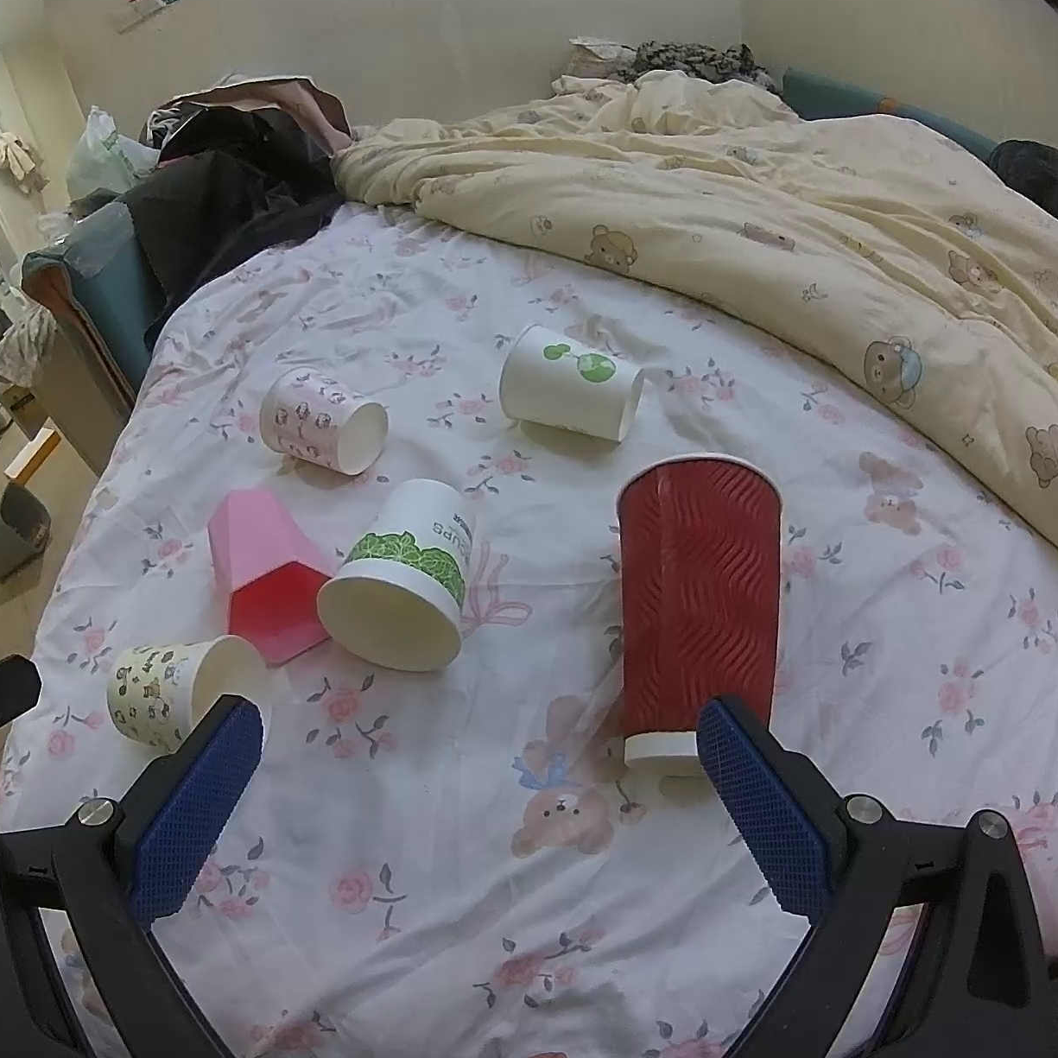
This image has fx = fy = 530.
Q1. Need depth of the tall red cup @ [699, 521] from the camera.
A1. It's roughly 21.2 cm from the lens.

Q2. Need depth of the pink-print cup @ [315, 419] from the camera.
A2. It's roughly 33.1 cm from the lens.

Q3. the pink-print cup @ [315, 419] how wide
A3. About 5.8 cm.

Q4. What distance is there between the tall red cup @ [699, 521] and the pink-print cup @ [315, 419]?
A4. Straight line: 24.4 cm.

